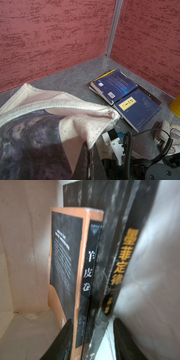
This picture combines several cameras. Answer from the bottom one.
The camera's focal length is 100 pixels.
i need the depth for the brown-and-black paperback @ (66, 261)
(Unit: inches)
3.9 inches.
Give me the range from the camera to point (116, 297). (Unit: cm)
7.8 centimeters.
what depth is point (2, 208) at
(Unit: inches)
7.8 inches.
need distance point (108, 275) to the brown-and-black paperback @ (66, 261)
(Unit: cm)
5.0 centimeters.
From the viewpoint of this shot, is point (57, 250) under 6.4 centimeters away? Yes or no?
No.
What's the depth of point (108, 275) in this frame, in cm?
6.4 centimeters.
